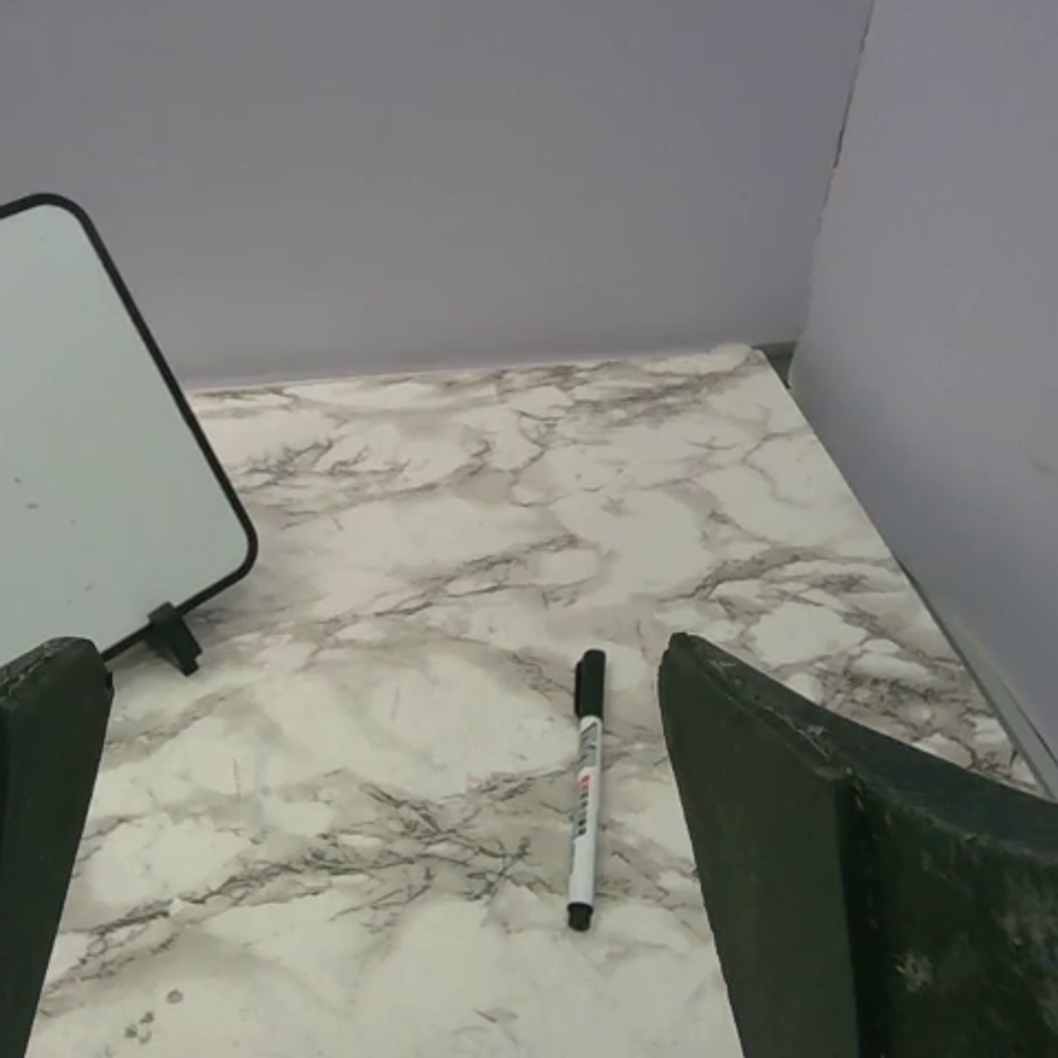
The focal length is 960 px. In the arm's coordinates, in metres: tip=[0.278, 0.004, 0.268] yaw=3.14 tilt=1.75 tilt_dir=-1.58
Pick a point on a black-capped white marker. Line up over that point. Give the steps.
Black-capped white marker: at (585, 790)
Going straight down, the gripper lands: below the image
Error right in the image ≈ 0.068 m
Error up in the image ≈ 0.146 m
Image right, in the arm's axes = (cos(yaw), sin(yaw)) = (cos(3.14), sin(3.14)) = (-1.000, 0.002)
Image up, in the arm's axes = (-sin(yaw), cos(yaw)) = (-0.002, -1.000)
Move = error right × image right + error up × image up = 0.068 × (-1.000, 0.002) + 0.146 × (-0.002, -1.000) = (-0.068, -0.146) m
New position = tip + move = (0.278, 0.004) + (-0.068, -0.146) = (0.210, -0.142) m
Distance to move = √((-0.068)² + (-0.146)²) = 0.161 m
Lined up before moving (within 0.02 m)? 0.161 ≥ 0.02, so no
